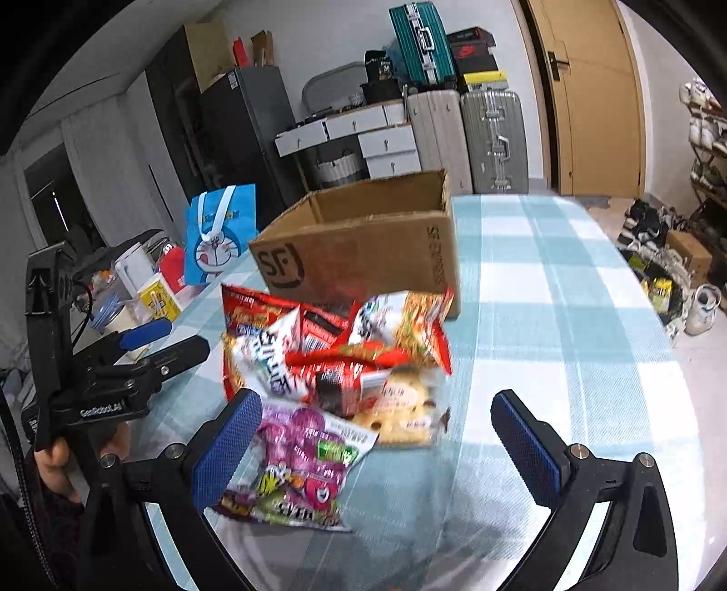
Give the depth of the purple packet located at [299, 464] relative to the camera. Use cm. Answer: I'd estimate 15.6 cm.
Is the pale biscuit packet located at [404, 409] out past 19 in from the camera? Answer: no
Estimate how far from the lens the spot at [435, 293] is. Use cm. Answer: Somewhere near 25.9 cm.
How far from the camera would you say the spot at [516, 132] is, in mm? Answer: Depth: 1380 mm.
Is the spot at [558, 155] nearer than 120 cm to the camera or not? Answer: no
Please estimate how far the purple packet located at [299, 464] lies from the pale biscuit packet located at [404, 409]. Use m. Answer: Best guess: 0.085 m.
